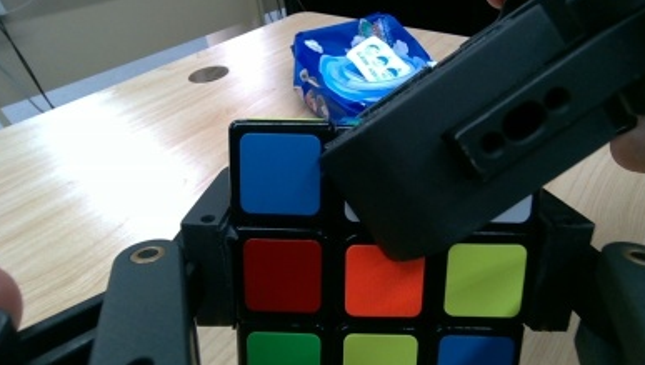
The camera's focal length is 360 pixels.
From where the picture was taken, the spot at [294, 364] is about 8 cm away.
The actual distance between the spot at [335, 82] and the spot at [294, 364] is close to 29 cm.
Measured in 3D, the distance from the spot at [562, 292] to the spot at [509, 269] is 1 cm.
The extra depth of the spot at [82, 247] over the spot at [562, 292] is 17 cm.
Of the spot at [230, 282] and the spot at [124, 179], the lower depth value goes to the spot at [230, 282].
From the camera's viewpoint, the closer of the spot at [509, 269] and the spot at [335, 82] is the spot at [509, 269].
